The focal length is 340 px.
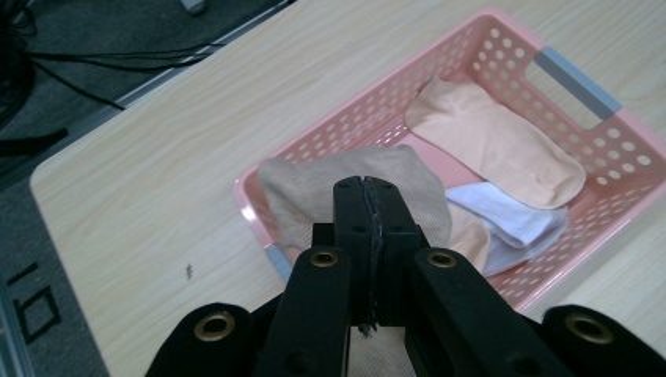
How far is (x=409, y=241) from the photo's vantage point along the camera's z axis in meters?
0.082

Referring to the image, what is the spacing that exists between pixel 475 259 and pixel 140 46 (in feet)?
4.749

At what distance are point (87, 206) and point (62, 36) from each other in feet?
4.559

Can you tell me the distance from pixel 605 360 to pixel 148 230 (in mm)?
398

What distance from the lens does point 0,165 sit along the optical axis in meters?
1.180

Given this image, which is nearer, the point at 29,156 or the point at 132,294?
the point at 132,294

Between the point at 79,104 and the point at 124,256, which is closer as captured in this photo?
the point at 124,256

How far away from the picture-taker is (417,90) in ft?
1.172

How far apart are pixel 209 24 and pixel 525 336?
1.492 meters

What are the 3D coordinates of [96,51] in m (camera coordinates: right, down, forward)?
(-0.912, -0.532, 1.304)

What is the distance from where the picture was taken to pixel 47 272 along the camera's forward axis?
104.1 cm

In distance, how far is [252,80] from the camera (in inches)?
16.25

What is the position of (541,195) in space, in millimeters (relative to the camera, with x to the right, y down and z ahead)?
(203, 7, 330)

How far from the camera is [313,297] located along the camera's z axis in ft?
0.202

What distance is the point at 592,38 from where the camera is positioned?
0.394 m

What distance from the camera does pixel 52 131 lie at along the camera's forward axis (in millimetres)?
1208

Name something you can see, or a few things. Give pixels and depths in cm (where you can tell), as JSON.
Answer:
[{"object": "peach sock", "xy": [495, 142], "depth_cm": 35.6}, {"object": "basket", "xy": [581, 192], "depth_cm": 32.9}, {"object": "white sock", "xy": [508, 215], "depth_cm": 31.0}, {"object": "tan sock", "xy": [314, 189]}]

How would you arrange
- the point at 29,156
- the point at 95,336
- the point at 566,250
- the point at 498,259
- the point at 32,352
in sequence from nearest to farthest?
1. the point at 566,250
2. the point at 498,259
3. the point at 95,336
4. the point at 32,352
5. the point at 29,156
